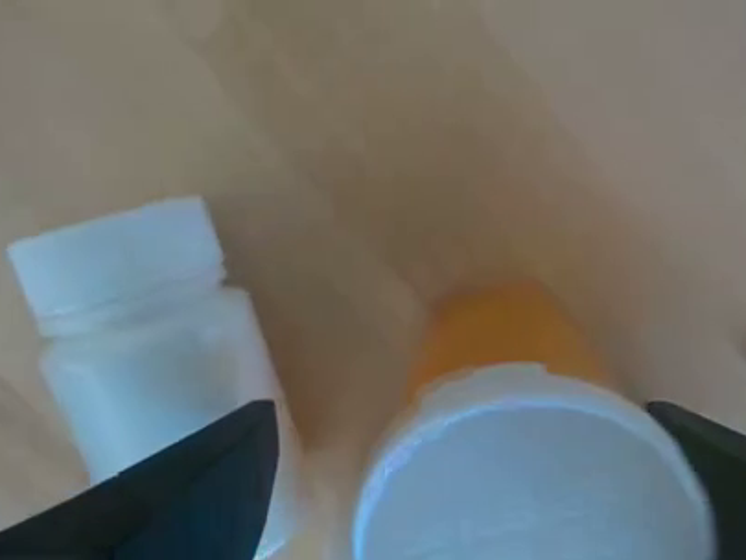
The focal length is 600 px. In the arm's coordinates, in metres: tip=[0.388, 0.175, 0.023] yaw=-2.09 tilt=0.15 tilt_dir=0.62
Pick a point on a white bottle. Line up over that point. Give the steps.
White bottle: at (150, 360)
Where the gripper would land: (473, 433)
Offset right in the picture ≈ -0.056 m
Offset up in the picture ≈ 0.014 m
Picture right, in the arm's axes = (cos(yaw), sin(yaw)) = (cos(-2.09), sin(-2.09)) = (-0.496, -0.868)
Picture up, in the arm's axes = (-sin(yaw), cos(yaw)) = (0.868, -0.496)
Move = offset right × picture right + offset up × picture up = -0.056 × (-0.496, -0.868) + 0.014 × (0.868, -0.496) = (0.040, 0.042) m
Target = tip + move = (0.388, 0.175) + (0.040, 0.042) = (0.428, 0.217) m
Distance to move = √(0.040² + 0.042²) = 0.058 m
Lined up before the move (within 0.02 m)? 0.058 ≥ 0.02, so no
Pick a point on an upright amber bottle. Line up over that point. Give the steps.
Upright amber bottle: at (518, 479)
Where the gripper would land: (473, 433)
Offset right in the picture ≈ 0.007 m
Offset up in the picture ≈ 0.012 m, after correcting for the viewing angle (in raw pixels, the point is below the landing spot)
Picture right, in the arm's axes = (cos(yaw), sin(yaw)) = (cos(-2.09), sin(-2.09)) = (-0.496, -0.868)
Picture up, in the arm's axes = (-sin(yaw), cos(yaw)) = (0.868, -0.496)
Move = offset right × picture right + offset up × picture up = 0.007 × (-0.496, -0.868) + 0.012 × (0.868, -0.496) = (0.007, -0.012) m
Target = tip + move = (0.388, 0.175) + (0.007, -0.012) = (0.395, 0.163) m
Distance to move = √(0.007² + (-0.012)²) = 0.014 m
Lined up before the move (within 0.02 m)? 0.014 < 0.02, so yes
